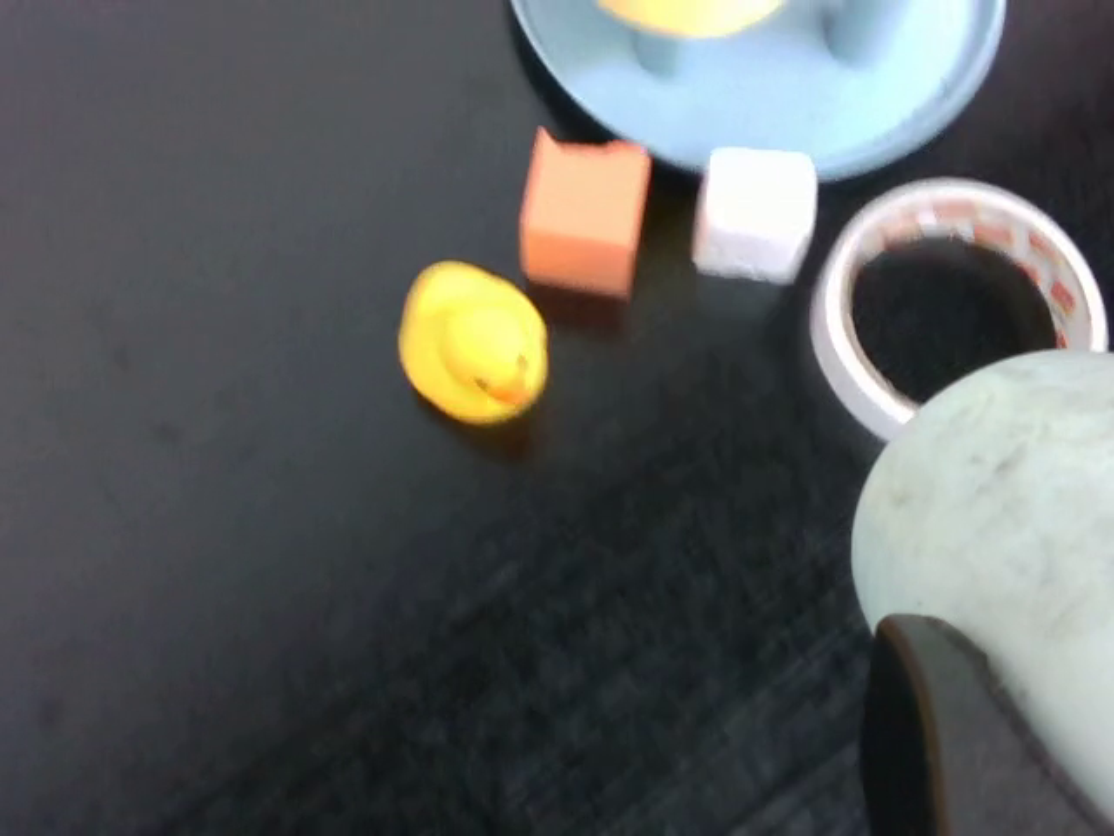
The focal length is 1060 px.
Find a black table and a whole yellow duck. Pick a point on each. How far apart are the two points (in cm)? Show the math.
Black table: pixel (227, 523), depth: about 33.2 cm
Whole yellow duck: pixel (472, 342), depth: about 32.1 cm
Offset across the image: about 9.5 cm
Depth offset = 33.2 - 32.1 = 1.1 cm
Distance = sqrt(offset across the image^2 + depth offset^2) = sqrt(9.5^2 + 1.1^2) = 9.6 cm
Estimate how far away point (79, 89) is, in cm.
39.0
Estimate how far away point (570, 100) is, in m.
0.398
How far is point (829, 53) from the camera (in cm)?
39.8
